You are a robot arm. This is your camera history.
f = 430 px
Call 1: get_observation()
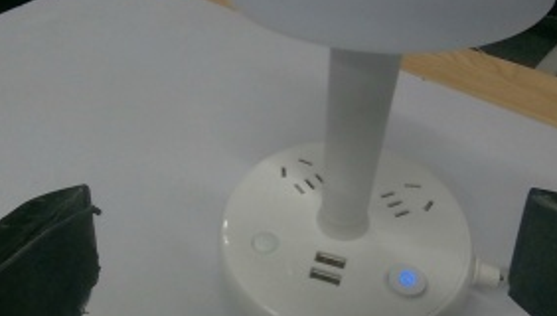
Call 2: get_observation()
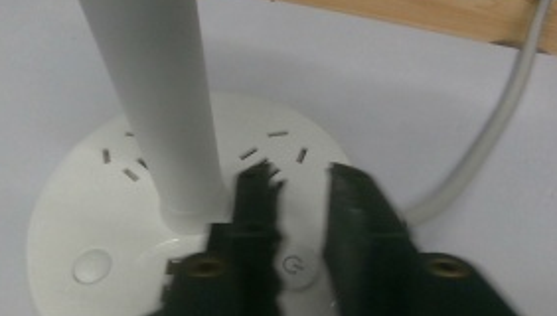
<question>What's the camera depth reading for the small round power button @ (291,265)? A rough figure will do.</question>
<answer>~5 inches</answer>
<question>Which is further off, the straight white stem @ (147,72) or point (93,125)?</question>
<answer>point (93,125)</answer>
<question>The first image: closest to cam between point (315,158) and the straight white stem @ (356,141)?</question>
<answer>the straight white stem @ (356,141)</answer>
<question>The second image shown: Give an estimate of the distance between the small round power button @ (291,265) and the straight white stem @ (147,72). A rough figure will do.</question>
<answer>~3 inches</answer>
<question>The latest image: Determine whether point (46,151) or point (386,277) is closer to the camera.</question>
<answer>point (386,277)</answer>
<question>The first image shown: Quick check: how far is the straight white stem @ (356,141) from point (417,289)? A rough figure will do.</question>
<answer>~3 inches</answer>
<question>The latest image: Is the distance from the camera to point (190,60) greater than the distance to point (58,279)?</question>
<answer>nope</answer>
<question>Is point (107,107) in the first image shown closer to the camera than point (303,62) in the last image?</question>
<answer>nope</answer>
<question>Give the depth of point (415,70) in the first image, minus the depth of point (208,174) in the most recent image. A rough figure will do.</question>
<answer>10 inches</answer>
